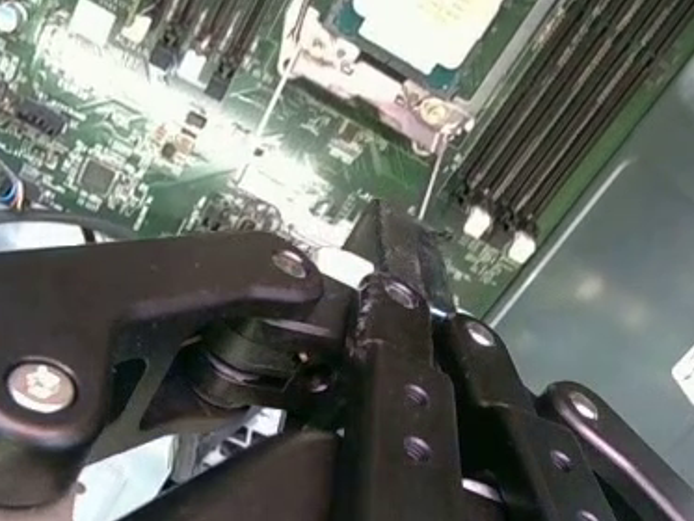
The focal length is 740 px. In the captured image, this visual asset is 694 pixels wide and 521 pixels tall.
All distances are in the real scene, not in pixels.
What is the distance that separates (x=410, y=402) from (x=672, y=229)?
0.169m

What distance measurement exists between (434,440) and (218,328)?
0.124ft

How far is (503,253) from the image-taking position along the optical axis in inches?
11.74

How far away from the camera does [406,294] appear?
0.422ft

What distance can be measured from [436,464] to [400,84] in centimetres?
20.1

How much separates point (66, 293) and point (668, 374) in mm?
169

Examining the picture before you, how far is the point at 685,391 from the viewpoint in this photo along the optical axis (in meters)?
0.190

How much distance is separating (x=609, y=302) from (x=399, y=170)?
3.60 inches

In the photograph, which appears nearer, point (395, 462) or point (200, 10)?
point (395, 462)

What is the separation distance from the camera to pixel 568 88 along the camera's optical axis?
26.5cm

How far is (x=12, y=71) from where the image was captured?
0.265 meters

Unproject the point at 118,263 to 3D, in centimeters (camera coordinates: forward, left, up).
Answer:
(9.3, 2.9, 0.0)

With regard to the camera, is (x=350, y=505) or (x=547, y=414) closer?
(x=350, y=505)

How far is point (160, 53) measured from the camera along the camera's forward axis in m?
0.243

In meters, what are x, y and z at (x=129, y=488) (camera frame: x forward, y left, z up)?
(0.245, 0.074, -0.077)

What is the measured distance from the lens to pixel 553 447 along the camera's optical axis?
9.7 centimetres

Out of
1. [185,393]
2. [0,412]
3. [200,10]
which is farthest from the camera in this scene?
[200,10]

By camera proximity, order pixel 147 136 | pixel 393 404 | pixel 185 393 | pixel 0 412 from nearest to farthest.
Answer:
1. pixel 0 412
2. pixel 393 404
3. pixel 185 393
4. pixel 147 136

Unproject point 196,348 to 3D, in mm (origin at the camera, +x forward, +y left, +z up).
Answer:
(109, 22, -13)

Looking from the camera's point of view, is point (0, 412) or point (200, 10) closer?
point (0, 412)

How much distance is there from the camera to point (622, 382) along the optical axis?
8.47 inches

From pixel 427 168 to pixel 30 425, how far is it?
0.231 m

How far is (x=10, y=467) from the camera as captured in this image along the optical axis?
6.4 centimetres
